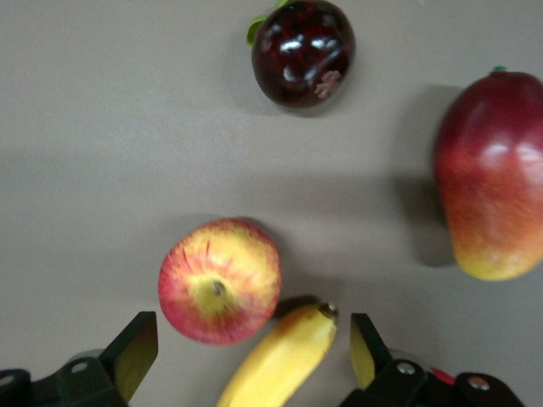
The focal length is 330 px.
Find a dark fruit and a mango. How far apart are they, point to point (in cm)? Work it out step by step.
Dark fruit: pixel (301, 51), depth ≈ 17.8 cm
Mango: pixel (492, 175), depth ≈ 17.4 cm
Offset in the image plane ≈ 12.2 cm
Depth offset = 17.8 − 17.4 = 0.4 cm
Total distance = √(offset in the image plane² + depth offset²) = √(12.2² + 0.4²) = 12.2 cm
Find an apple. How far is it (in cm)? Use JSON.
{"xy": [219, 280], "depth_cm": 18.0}
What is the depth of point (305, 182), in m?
0.235
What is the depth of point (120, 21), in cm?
23.1
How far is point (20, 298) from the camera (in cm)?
26.0
